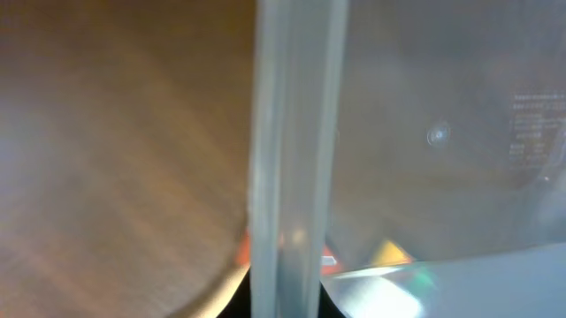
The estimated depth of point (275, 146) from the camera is 28.2cm.
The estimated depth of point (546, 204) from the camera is 35.5cm.
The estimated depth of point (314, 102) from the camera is 28.2cm.
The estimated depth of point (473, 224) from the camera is 33.1cm.
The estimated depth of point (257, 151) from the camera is 27.3cm.
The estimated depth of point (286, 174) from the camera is 28.9cm.
